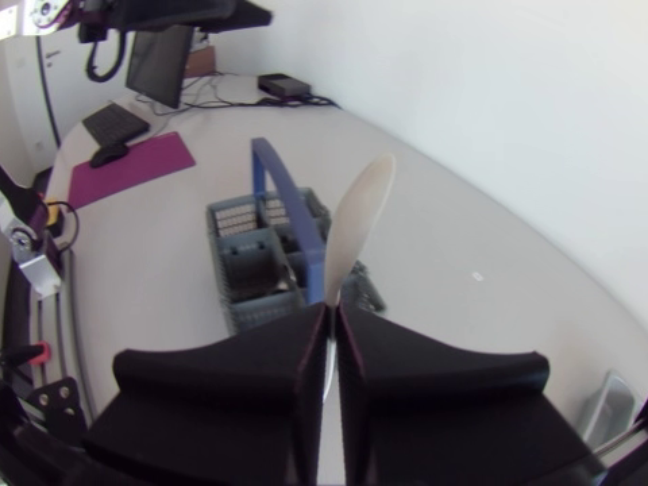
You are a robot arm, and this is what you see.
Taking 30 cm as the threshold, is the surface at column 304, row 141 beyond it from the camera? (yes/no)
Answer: yes
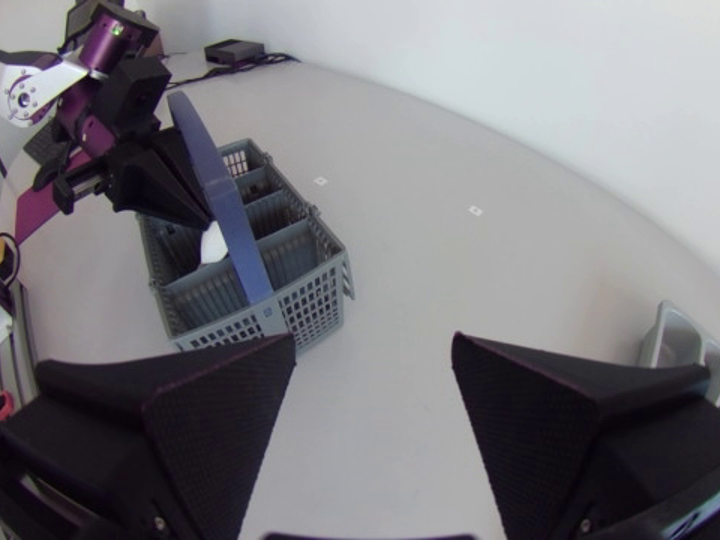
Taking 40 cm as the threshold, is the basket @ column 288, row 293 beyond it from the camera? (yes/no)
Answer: no
